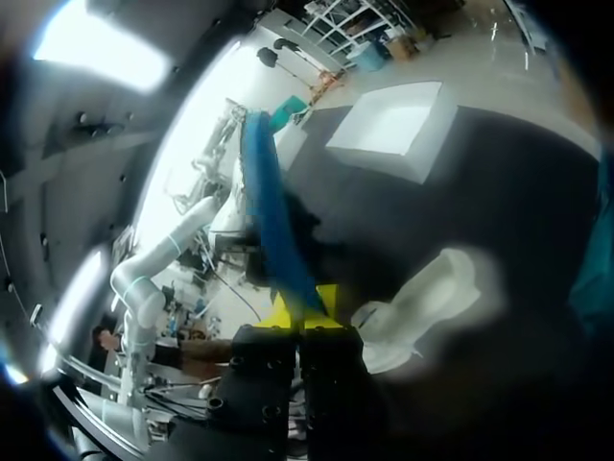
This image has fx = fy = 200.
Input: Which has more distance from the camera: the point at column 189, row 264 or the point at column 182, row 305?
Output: point at column 189, row 264
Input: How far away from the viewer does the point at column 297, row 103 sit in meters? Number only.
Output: 1.56
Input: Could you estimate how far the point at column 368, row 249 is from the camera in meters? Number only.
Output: 0.47
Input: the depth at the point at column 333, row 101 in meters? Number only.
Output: 3.34
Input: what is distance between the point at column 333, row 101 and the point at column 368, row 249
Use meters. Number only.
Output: 3.89
